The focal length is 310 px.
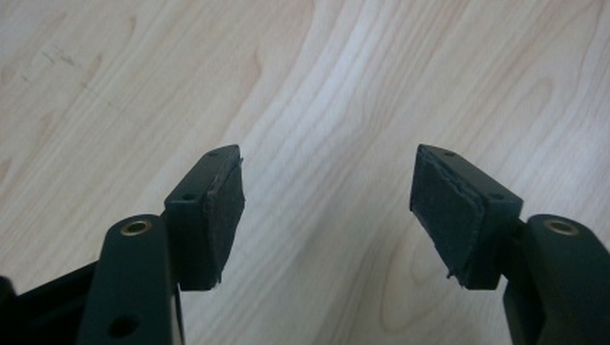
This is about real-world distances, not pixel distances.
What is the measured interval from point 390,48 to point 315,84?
4.2 cm

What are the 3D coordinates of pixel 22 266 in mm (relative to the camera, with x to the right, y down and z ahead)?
(-145, 48, 159)

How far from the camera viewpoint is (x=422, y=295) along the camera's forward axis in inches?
4.74

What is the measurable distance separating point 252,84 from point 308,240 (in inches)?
3.52

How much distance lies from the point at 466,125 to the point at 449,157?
0.06m

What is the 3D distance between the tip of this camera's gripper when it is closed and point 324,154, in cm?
3.7

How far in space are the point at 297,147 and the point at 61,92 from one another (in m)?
0.16

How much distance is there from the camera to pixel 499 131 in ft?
0.44

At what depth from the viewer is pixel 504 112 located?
13.7cm

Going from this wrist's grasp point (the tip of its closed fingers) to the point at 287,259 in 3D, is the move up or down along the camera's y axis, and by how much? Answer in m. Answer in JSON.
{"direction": "down", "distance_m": 0.035}

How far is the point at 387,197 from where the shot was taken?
135 mm

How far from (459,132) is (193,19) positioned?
16.8cm

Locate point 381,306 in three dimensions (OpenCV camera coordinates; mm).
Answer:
(30, 52, 122)

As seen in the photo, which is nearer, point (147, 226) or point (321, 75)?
point (147, 226)

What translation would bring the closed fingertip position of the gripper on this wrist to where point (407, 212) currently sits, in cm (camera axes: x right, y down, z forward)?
(3.3, 1.5, 2.0)

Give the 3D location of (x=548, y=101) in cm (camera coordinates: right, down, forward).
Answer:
(10.6, -3.1, 13.5)

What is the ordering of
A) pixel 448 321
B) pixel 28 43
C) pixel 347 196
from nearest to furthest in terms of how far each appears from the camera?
1. pixel 448 321
2. pixel 347 196
3. pixel 28 43

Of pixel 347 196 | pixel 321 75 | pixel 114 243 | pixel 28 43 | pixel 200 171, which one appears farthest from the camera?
pixel 28 43

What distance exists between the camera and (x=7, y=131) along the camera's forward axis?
19.3 cm

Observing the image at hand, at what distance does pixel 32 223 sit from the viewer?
0.17 meters

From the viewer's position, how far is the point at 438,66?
0.15m

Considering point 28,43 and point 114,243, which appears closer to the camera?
point 114,243

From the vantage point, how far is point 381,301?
12.2 centimetres

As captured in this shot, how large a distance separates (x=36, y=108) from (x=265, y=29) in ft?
0.50

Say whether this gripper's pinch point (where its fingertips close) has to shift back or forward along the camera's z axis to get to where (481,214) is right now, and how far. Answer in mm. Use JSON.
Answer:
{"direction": "back", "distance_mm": 39}

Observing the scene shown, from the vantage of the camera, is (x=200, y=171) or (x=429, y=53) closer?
(x=200, y=171)

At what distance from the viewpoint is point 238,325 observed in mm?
129
